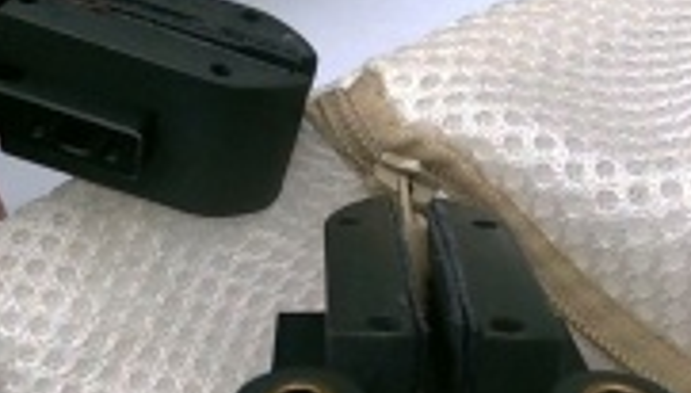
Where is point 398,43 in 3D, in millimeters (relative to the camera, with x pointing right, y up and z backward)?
(16, 45, -249)

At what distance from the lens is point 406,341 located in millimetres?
78

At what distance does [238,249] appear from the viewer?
0.430 ft

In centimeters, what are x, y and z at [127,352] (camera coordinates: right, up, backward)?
(-3.3, -2.4, -12.4)

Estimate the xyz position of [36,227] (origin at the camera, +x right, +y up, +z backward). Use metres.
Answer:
(-0.050, -0.005, -0.133)

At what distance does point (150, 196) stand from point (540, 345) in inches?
2.88

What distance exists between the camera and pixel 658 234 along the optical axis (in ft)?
0.362

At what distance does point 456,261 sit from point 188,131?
46mm

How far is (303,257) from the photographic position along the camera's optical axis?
0.432 feet

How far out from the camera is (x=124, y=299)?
128 mm

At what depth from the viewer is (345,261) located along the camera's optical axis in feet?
0.299

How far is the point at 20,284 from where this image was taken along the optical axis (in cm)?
12.8

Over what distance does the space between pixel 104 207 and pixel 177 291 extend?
19 millimetres

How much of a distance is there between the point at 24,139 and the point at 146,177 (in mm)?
19

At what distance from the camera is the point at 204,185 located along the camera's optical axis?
120mm

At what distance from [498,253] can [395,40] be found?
167 millimetres

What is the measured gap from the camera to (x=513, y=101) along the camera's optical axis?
4.89 inches

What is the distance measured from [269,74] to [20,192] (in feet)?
0.471
